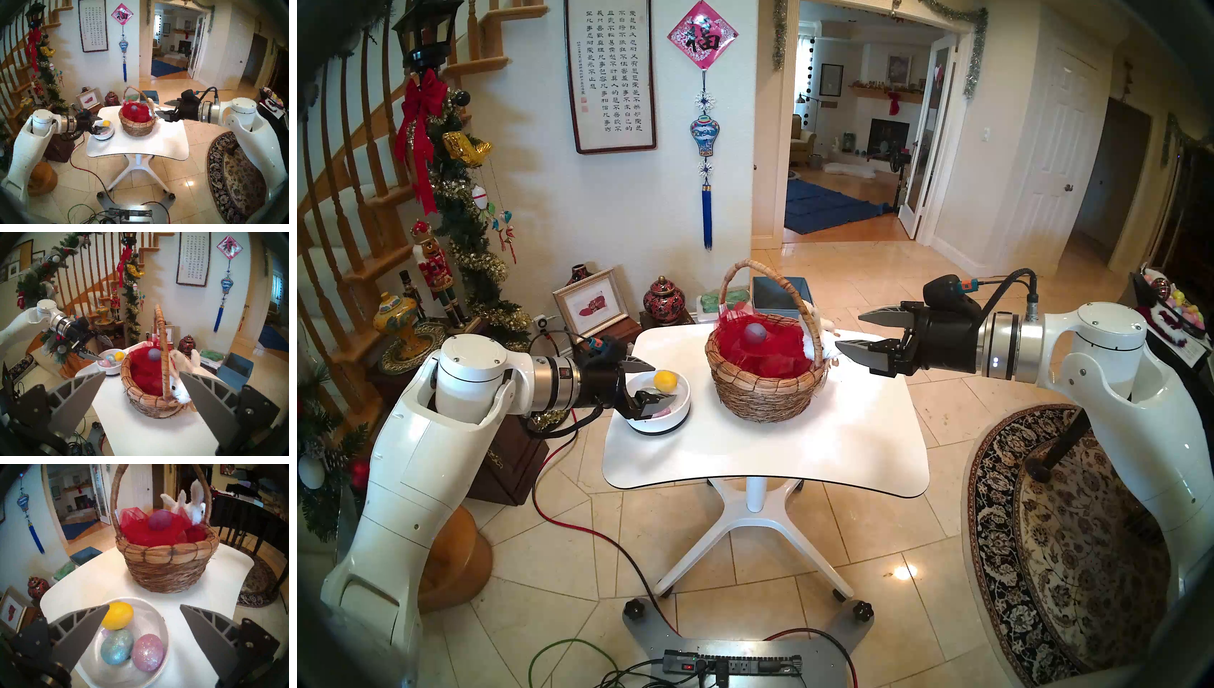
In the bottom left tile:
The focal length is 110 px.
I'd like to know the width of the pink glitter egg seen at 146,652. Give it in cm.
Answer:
4.0 centimeters
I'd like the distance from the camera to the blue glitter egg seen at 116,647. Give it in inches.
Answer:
5.3 inches
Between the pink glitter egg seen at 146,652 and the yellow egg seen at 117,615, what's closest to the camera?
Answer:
the pink glitter egg
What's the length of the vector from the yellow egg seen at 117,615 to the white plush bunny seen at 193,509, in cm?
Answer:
29.0 centimeters
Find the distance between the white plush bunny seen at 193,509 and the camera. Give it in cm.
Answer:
25.1 centimeters
